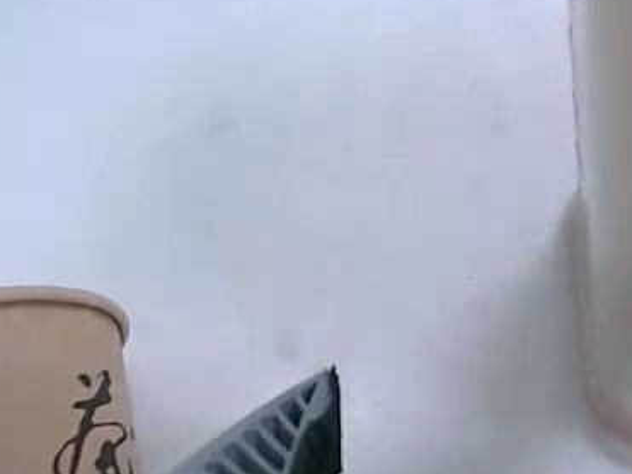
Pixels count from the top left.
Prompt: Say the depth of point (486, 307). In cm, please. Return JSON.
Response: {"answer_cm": 18.3}

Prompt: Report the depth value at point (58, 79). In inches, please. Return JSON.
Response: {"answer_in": 10.2}

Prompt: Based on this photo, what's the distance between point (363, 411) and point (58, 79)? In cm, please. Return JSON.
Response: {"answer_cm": 15.3}

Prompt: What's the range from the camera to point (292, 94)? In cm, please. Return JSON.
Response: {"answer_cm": 22.8}

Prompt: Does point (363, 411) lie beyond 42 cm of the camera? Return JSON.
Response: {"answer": false}

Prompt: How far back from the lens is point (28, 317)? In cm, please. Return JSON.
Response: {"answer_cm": 15.3}

